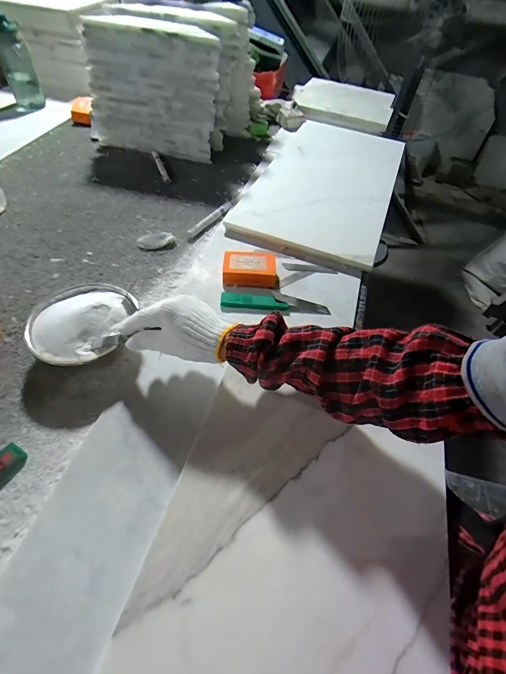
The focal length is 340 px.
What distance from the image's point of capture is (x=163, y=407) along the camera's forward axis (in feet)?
1.45

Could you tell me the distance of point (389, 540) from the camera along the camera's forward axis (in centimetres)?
36.2

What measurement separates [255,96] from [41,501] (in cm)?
117.1

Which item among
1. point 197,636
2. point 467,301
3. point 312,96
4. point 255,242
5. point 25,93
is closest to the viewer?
point 197,636

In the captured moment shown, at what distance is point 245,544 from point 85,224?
65.4 centimetres

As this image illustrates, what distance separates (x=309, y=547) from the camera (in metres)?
0.35

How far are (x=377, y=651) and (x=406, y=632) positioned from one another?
0.03m

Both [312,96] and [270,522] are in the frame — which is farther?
[312,96]

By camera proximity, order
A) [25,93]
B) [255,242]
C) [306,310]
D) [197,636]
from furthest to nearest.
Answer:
[25,93], [255,242], [306,310], [197,636]

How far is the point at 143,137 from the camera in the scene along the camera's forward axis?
0.87 m

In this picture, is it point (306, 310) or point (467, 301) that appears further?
point (467, 301)

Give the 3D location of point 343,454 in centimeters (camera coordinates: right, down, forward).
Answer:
(11.2, 14.6, 41.5)

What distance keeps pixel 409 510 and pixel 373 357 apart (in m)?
0.19

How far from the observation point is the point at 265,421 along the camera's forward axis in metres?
0.43

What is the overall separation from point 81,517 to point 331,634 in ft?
0.90

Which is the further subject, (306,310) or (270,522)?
(306,310)

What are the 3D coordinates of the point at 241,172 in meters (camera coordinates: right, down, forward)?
(-0.030, -0.430, 0.875)

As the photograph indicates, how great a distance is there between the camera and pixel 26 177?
2.575ft

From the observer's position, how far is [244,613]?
31.8 centimetres

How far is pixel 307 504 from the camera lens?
376 mm

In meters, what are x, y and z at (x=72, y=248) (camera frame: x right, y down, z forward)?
(-0.344, -0.168, 0.639)

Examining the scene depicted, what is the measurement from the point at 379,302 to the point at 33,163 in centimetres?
163.6

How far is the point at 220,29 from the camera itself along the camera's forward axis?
762 mm
